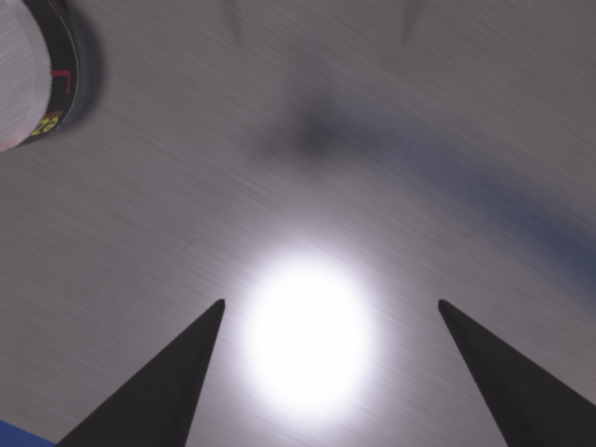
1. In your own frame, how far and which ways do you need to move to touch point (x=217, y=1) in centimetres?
left: 5, up: 11 and forward: 10
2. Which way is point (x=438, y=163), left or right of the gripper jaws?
right
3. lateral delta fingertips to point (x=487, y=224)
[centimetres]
right: 9
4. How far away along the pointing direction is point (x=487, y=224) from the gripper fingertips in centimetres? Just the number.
11
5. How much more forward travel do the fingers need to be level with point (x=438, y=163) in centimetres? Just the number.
11
